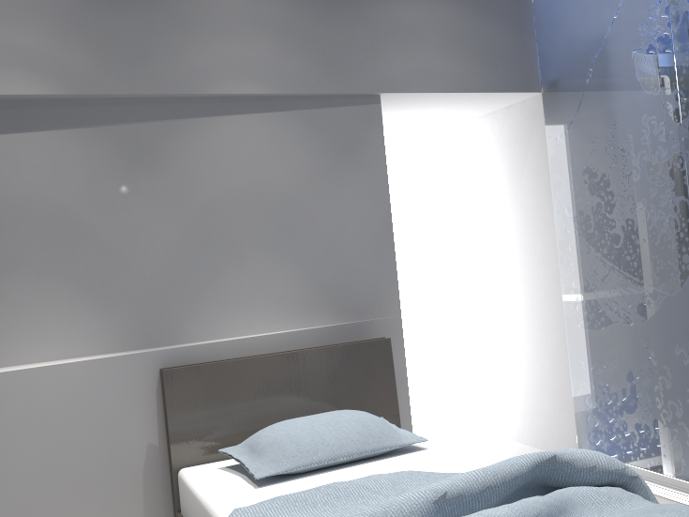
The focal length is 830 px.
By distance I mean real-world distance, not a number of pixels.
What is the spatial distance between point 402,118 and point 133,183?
1.82 m

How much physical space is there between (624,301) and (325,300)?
1433 millimetres

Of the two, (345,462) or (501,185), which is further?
(501,185)

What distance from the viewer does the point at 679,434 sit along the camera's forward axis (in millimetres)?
3663

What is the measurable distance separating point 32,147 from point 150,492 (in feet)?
4.97

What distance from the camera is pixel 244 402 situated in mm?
3583

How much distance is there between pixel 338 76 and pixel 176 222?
1.04m

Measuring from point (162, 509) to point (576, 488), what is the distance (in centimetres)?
193

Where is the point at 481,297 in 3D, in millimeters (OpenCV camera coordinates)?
(874, 251, 5274)

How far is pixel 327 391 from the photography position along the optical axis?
146 inches

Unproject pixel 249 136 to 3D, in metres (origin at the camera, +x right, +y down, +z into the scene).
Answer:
(-0.44, -0.56, 3.87)

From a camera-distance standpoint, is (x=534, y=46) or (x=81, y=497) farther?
(x=534, y=46)

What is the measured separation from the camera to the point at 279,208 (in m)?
3.91

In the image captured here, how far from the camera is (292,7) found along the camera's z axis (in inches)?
154

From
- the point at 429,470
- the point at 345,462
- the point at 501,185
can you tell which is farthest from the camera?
the point at 501,185

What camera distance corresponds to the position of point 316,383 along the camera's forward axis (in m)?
3.70

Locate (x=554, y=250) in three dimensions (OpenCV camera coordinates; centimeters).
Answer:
(114, -4, 447)

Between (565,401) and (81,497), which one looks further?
(565,401)

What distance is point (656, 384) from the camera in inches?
148

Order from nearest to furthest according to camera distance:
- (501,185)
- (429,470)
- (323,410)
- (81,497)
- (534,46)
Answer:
(429,470) → (81,497) → (323,410) → (534,46) → (501,185)

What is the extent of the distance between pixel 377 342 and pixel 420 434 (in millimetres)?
1911

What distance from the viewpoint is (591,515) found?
85.7 inches

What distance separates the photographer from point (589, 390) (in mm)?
4259
